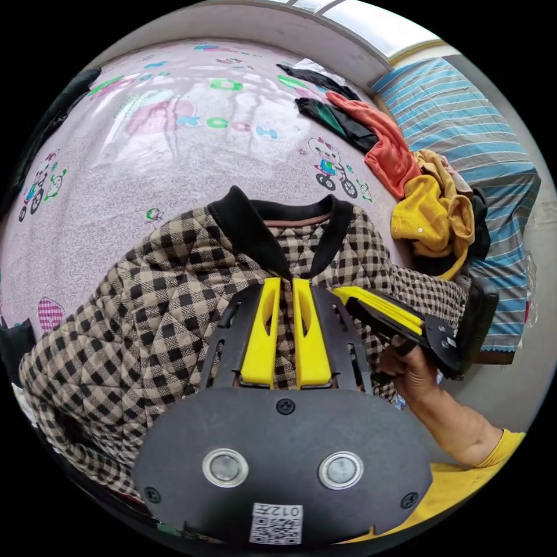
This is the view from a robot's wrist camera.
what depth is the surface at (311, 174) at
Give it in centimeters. Around 27.3 centimeters.
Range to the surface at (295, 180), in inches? 10.1 inches, roughly.
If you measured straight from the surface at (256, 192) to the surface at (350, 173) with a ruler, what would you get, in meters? The distance is about 0.275 meters.
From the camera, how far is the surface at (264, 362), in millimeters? It's about 68 millimeters away.
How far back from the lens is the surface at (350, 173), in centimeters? About 33.1 centimeters from the camera.
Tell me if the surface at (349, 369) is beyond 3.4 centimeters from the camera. yes
